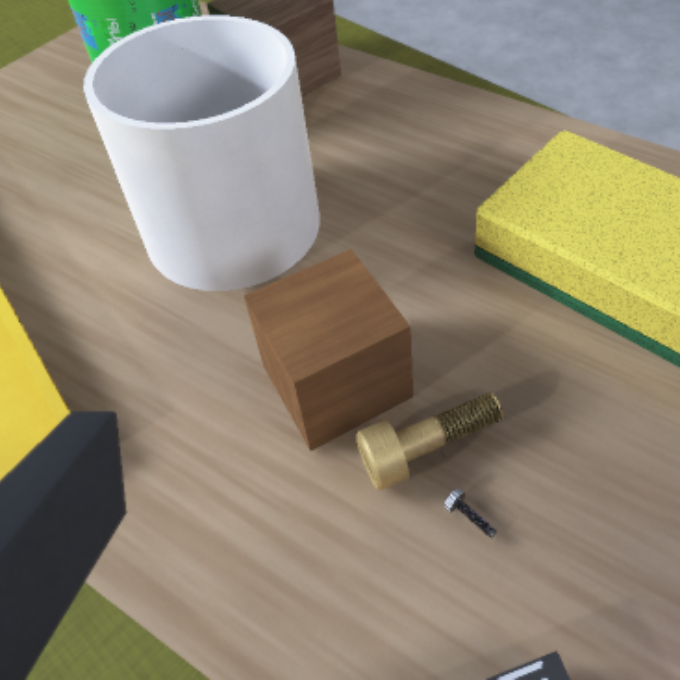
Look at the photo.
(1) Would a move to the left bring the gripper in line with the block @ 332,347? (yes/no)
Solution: Yes
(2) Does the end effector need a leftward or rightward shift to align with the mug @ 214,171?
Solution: Left
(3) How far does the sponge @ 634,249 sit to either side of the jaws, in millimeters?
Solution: 79 mm right
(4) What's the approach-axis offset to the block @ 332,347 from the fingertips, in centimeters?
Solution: 10.2 cm
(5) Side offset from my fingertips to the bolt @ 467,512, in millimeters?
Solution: 16 mm right
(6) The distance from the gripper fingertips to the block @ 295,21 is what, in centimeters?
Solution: 28.3 cm
